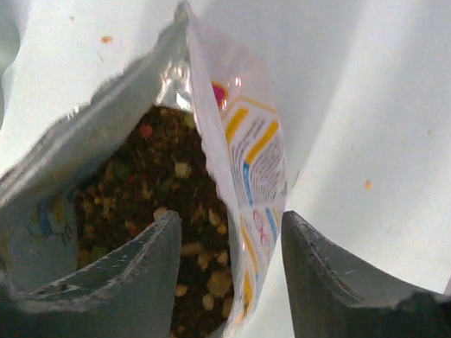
### State whether the bag at (25, 233) appears left or right of the gripper.
A) right B) left
B

### In this picture, how far from the camera is the bag at (25, 233)?
A) 9 inches B) 12 inches C) 17 inches D) 6 inches
A

